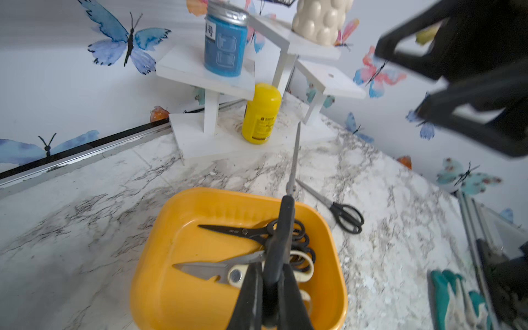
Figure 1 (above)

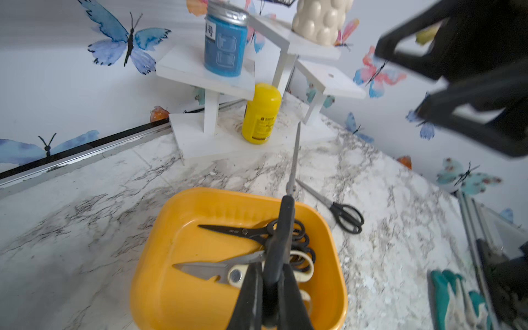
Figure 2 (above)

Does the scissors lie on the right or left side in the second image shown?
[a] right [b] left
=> [a]
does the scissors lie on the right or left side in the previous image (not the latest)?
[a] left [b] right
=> [b]
